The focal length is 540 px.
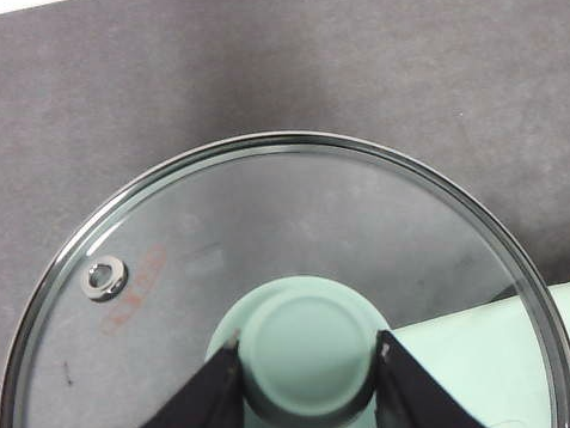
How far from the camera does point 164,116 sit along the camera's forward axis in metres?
0.403

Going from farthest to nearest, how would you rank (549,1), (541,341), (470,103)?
1. (549,1)
2. (470,103)
3. (541,341)

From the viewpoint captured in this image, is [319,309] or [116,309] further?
[116,309]

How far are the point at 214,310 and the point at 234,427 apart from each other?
0.200 feet

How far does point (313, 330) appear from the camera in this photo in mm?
109

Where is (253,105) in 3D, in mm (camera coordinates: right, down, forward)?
(-23, -80, 405)

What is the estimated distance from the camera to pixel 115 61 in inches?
16.43

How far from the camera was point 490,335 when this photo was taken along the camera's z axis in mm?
173

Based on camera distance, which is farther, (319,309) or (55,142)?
(55,142)

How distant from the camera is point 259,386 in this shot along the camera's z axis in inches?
4.15

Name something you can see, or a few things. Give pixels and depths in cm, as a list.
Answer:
- lid [157, 294]: 16.2 cm

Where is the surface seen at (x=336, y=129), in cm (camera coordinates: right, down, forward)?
(3.8, -6.2, 39.7)

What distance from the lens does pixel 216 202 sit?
6.61 inches

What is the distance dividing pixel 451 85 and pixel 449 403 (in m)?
0.357

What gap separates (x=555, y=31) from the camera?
0.419 metres

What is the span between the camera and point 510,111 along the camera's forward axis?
398 millimetres

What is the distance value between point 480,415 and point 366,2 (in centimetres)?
34.4

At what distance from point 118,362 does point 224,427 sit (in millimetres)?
71
